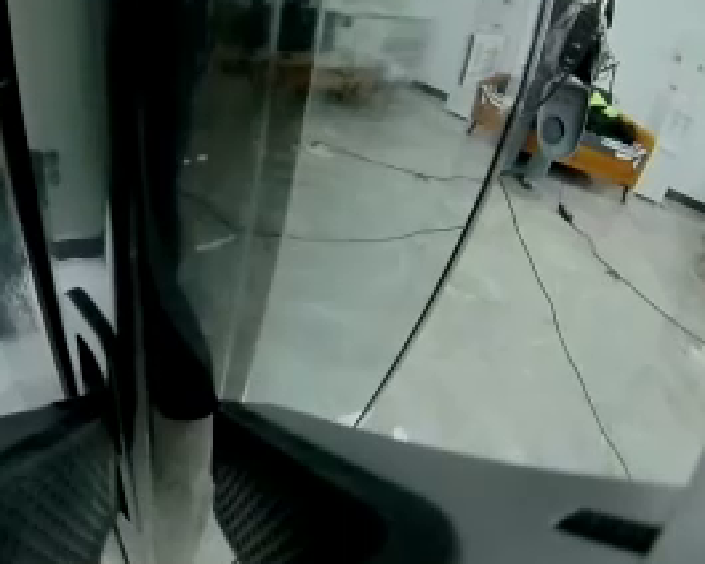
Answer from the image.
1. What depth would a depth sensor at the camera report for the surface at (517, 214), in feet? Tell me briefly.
Estimated at 8.0ft.
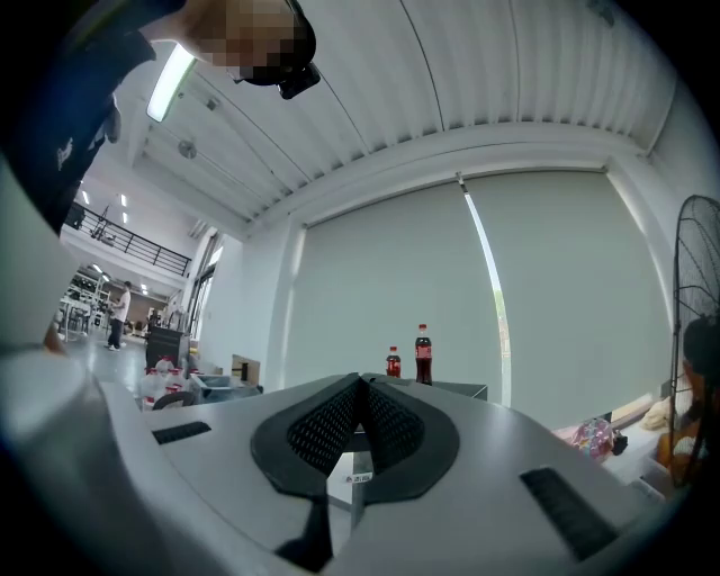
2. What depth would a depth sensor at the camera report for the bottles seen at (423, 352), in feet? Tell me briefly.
Estimated at 1.9ft.
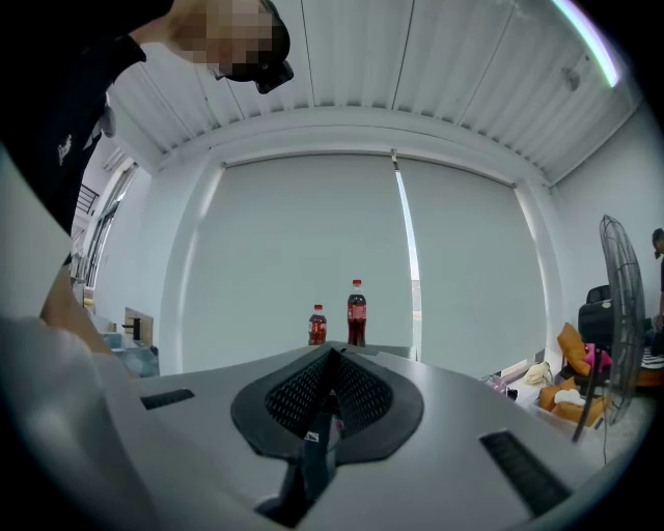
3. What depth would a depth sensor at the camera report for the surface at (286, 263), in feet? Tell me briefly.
Estimated at 3.3ft.
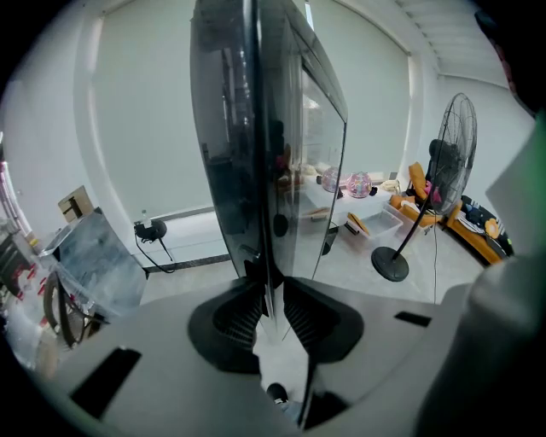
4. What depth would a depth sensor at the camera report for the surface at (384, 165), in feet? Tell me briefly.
Estimated at 4.5ft.
